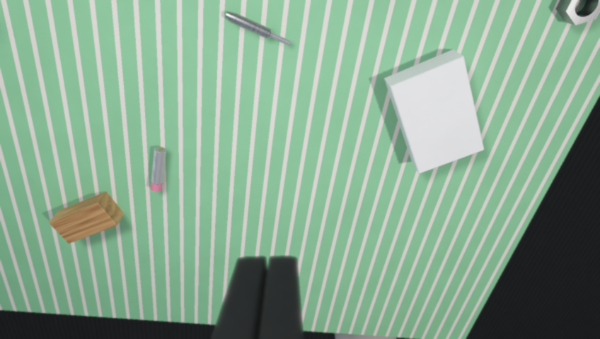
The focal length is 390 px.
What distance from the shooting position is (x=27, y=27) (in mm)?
301

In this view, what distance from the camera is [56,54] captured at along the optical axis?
31.1cm

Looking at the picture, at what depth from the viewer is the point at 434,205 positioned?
39.8 cm

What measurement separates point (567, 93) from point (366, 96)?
176 mm

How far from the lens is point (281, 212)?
0.397m

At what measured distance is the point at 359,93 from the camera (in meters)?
0.335

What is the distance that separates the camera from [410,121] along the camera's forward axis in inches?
12.77

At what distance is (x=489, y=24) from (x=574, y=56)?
8.2 centimetres

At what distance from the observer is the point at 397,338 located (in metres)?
1.901

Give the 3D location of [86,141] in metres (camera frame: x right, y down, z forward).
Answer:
(-0.192, -0.025, 0.350)

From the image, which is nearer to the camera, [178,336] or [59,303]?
[59,303]

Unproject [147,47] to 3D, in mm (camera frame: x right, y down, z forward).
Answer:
(-122, -97, 311)

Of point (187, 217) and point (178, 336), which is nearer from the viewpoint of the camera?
point (187, 217)

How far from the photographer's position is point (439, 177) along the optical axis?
0.381 m

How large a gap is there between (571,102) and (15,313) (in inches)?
85.19

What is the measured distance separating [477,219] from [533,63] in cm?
16.4

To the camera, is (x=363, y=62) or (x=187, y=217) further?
(x=187, y=217)

